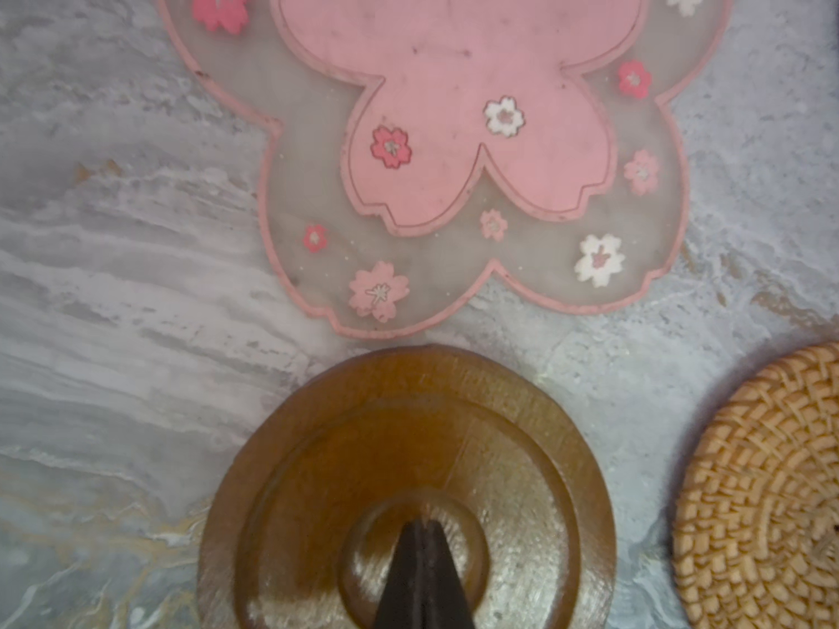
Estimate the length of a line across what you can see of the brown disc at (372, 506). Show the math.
Physical span ≈ 10.3 cm
Endpoints: (212, 506), (610, 506)
Span in the image = 610 - 212 = 398 px
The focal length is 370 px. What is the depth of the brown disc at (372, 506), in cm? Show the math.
Distance from the camera = focal length × physical span / span in the image = 370 × 10.3 / 398 = 9.6 cm
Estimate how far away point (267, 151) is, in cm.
9.8
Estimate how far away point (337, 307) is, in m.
0.101
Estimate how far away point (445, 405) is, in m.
0.097
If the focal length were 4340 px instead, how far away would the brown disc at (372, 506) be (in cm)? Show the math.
Distance from the camera = focal length × physical span / span in the image = 4340 × 10.3 / 398 = 112.3 cm
